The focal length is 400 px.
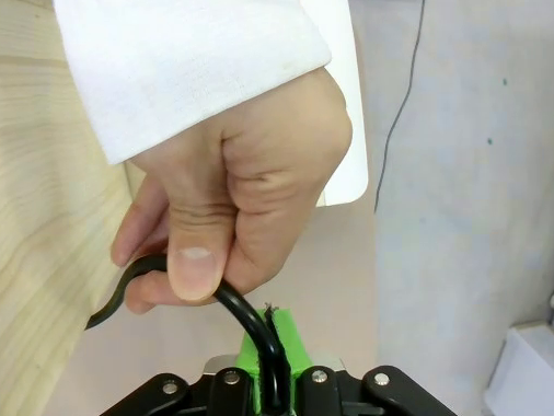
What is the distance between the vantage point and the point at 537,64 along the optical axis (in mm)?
1286

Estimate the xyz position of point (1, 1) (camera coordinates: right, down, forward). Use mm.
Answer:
(-126, -98, 135)

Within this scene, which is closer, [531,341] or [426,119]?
[426,119]

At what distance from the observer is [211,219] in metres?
0.131

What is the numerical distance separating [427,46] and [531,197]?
0.778 meters

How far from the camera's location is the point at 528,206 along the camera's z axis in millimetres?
1455

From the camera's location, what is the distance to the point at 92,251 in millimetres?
225

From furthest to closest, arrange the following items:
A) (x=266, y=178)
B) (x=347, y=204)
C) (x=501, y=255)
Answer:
(x=501, y=255) > (x=347, y=204) > (x=266, y=178)

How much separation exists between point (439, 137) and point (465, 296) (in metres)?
0.696

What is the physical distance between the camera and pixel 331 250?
421 millimetres

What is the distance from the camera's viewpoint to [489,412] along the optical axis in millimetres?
1803

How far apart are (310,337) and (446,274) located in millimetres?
1240

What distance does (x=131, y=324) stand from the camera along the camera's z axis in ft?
1.391

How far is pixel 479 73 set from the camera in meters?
1.283

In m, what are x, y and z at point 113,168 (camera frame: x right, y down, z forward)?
(-0.127, -0.032, 0.290)

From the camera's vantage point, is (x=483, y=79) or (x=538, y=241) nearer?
(x=483, y=79)

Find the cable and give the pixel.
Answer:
(245, 316)

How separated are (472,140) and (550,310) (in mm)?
1041
